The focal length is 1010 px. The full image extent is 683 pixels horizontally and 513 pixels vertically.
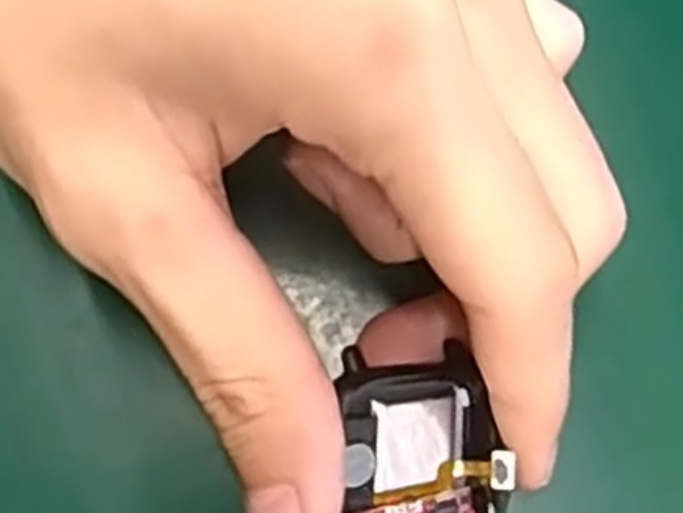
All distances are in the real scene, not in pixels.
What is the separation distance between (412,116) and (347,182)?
0.168 feet

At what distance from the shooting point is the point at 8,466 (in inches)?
7.56

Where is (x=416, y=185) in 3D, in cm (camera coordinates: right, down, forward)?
(1.0, -1.0, 13.8)

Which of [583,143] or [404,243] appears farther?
[404,243]

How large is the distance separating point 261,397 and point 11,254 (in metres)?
0.071

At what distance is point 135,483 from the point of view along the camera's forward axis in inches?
7.50

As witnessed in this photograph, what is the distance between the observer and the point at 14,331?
0.640 ft

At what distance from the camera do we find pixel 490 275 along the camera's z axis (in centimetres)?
14.7

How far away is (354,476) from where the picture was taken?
6.42 inches

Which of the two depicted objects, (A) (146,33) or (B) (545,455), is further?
(B) (545,455)

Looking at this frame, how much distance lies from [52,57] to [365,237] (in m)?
0.068

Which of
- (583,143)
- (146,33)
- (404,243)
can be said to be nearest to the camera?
(146,33)

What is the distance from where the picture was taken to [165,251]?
0.493ft

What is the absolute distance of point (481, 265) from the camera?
0.480 feet

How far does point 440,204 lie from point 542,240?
0.71 inches

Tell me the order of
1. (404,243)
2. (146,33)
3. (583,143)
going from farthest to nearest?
1. (404,243)
2. (583,143)
3. (146,33)

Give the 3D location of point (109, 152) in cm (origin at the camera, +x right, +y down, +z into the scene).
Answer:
(-3.4, -1.5, 14.7)

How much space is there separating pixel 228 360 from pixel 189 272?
14 millimetres

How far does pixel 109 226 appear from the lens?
14.8 centimetres

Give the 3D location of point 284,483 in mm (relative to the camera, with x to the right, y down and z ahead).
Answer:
(-8, 34, 152)

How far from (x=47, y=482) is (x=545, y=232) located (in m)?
0.105

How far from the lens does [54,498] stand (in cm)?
19.1

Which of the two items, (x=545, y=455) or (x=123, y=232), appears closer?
(x=123, y=232)
